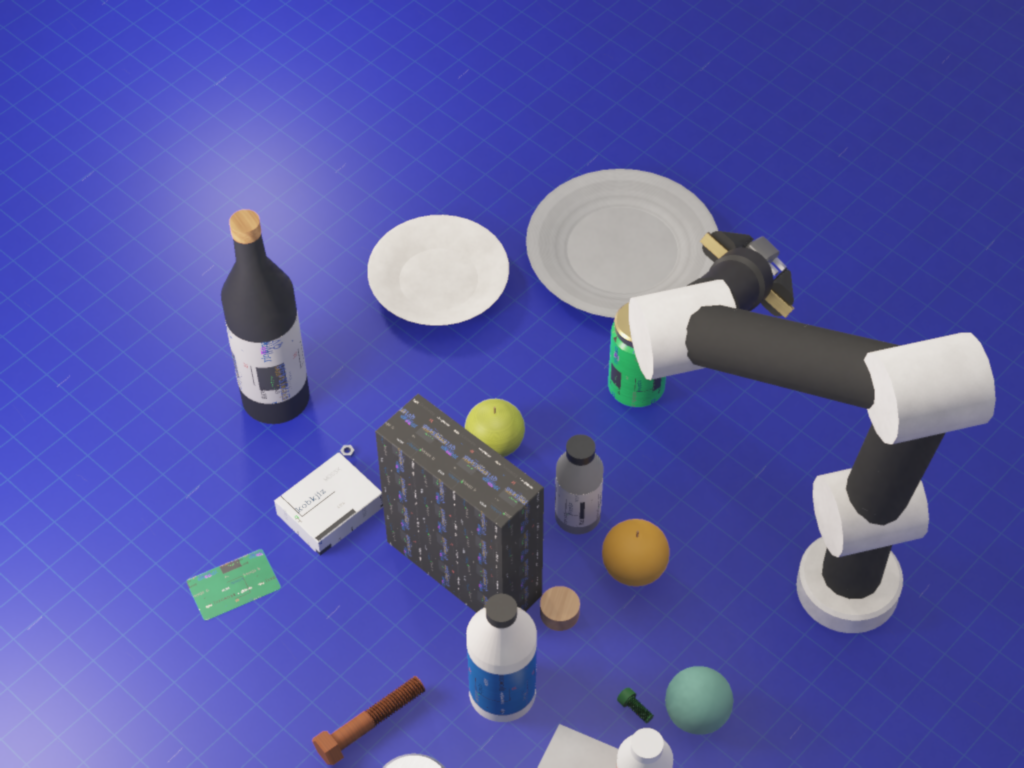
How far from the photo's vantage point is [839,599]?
6.466ft

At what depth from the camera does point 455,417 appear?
7.041 feet

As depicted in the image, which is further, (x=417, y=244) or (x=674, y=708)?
(x=417, y=244)

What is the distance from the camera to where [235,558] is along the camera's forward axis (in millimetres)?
2042

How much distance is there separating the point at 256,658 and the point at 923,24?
120.8cm

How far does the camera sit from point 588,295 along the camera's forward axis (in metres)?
2.231

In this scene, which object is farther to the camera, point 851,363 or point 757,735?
point 757,735

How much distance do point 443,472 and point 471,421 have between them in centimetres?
23.4

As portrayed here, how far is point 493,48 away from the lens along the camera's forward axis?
248.0 cm

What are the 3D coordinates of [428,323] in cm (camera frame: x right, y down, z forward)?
(-9.5, -6.8, 219.4)

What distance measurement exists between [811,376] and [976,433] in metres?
0.491

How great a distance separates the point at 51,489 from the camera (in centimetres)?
209.3

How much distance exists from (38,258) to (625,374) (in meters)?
0.716

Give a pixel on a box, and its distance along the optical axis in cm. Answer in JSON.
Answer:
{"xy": [460, 508], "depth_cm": 185.6}

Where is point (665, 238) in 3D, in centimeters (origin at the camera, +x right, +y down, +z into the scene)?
(18.1, -17.2, 229.0)

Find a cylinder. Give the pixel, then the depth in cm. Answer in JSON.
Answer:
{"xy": [559, 608], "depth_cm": 198.1}

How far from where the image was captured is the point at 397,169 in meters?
2.360

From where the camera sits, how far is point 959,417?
1.637 m
